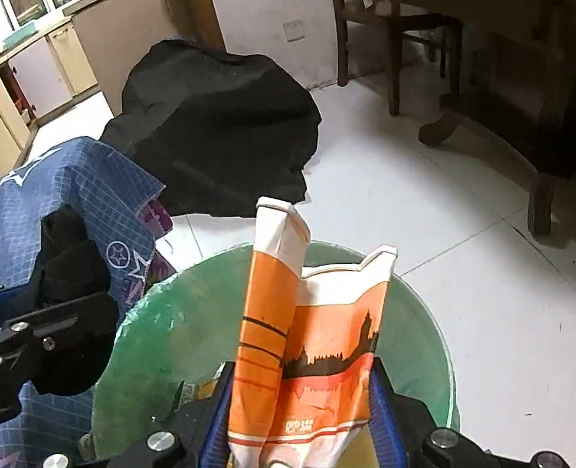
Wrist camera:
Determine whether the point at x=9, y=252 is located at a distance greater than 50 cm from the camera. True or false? False
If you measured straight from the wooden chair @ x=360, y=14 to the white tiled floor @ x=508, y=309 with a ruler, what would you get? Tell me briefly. Looks like 120.2 cm.
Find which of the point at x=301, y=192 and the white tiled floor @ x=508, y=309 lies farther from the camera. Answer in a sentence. I'd go with the point at x=301, y=192.
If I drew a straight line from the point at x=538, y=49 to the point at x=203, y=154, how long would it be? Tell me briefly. 92.2 cm
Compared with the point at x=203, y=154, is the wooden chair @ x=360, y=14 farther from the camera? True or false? True
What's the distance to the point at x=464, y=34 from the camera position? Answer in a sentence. Its depth is about 120.5 cm.
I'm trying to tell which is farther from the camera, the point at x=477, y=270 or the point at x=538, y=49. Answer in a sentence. I think the point at x=477, y=270.
